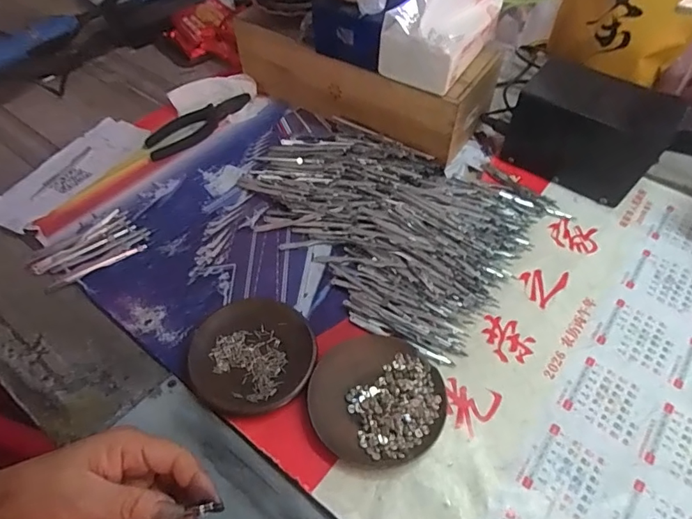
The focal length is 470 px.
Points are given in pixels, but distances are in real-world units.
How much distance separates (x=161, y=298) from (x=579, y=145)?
19.19 inches

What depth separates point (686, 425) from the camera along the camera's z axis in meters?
0.409

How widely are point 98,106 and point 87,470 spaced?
580mm

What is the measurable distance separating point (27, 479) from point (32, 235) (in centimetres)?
33.3

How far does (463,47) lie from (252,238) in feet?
1.005

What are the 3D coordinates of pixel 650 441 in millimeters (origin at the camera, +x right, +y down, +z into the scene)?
(258, 154, 400)

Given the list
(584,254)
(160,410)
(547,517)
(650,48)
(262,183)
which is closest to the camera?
(547,517)

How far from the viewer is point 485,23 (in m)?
0.524

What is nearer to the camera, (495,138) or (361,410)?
(361,410)

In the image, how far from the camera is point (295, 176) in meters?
0.574

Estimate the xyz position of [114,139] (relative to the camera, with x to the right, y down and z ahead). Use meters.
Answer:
(-0.315, -0.162, 0.643)

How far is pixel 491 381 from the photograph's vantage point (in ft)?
1.420

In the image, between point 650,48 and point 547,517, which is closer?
point 547,517

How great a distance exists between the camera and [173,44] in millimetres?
785

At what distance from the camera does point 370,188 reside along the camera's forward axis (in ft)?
1.810

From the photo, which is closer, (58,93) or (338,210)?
(338,210)

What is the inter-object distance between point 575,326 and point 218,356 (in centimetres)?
34.6

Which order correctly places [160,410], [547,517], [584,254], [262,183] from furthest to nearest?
[262,183]
[584,254]
[160,410]
[547,517]

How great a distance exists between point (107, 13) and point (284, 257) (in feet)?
2.009

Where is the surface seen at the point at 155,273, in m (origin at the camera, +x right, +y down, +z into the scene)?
(-0.206, 0.015, 0.513)

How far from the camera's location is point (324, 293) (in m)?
0.491

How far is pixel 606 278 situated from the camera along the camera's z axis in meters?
0.503

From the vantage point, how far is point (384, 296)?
1.544ft
